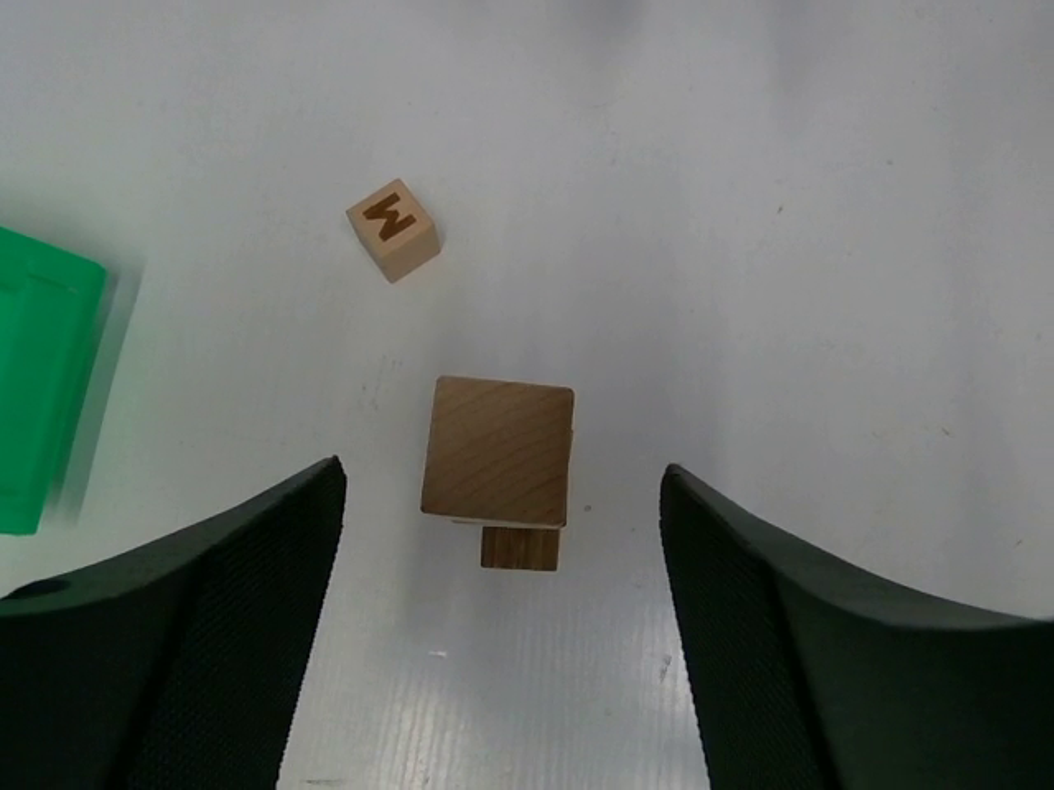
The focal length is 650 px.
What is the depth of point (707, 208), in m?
0.33
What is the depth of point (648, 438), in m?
0.30
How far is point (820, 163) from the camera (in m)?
0.34
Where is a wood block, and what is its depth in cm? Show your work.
Position in the image: (397, 231)
Endpoints: (372, 195), (420, 266)
Apparent size = sqrt((420 - 372)**2 + (266 - 195)**2) = 86 px
Actual size ~ 3.9 cm
Depth = focal length * actual size / apparent size = 650 * 3.9 / 86 = 29.5 cm
